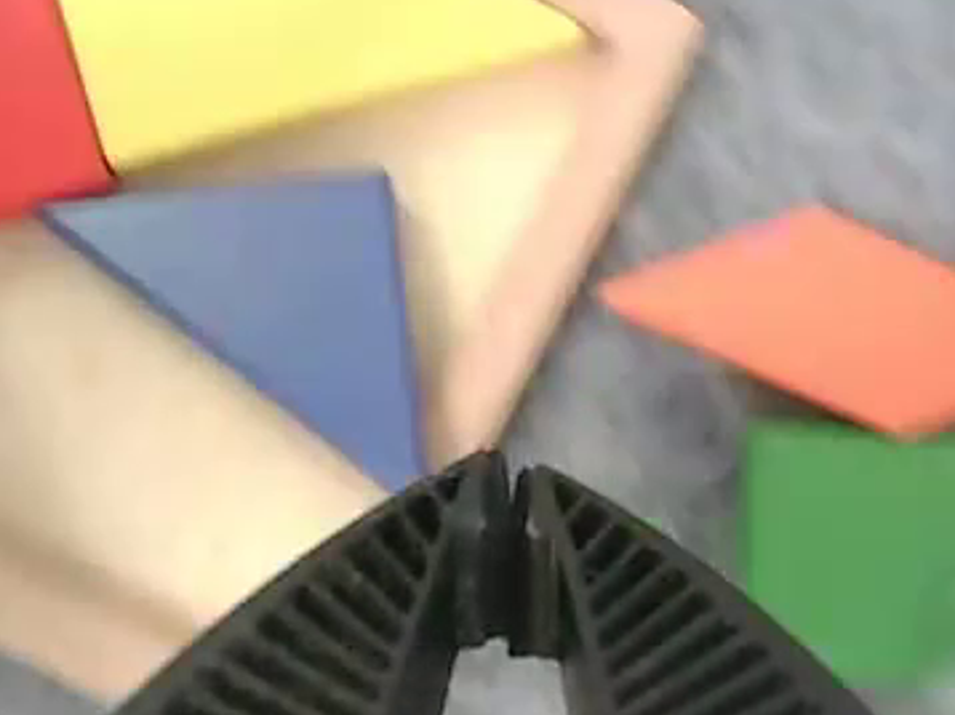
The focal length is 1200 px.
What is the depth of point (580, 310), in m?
0.179
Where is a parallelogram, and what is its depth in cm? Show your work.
Pixel: (857, 318)
Edges: (813, 403), (888, 238)
Span in the image = sqrt((888 - 813)^2 + (403 - 238)^2) = 181 px
Actual span ≈ 2.6 cm
Distance from the camera = focal length * actual span / span in the image = 1200 * 2.6 / 181 = 17.2 cm
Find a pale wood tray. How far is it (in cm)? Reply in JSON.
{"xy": [622, 94], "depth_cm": 17.2}
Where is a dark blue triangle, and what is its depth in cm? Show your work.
Pixel: (286, 292)
Edges: (220, 359), (360, 174)
Span in the image = sqrt((360 - 220)^2 + (359 - 174)^2) = 232 px
Actual span ≈ 3.1 cm
Distance from the camera = focal length * actual span / span in the image = 1200 * 3.1 / 232 = 16.0 cm
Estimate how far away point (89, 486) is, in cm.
16.8
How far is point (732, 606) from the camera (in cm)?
10.1
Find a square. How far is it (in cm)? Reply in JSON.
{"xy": [868, 540], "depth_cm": 17.3}
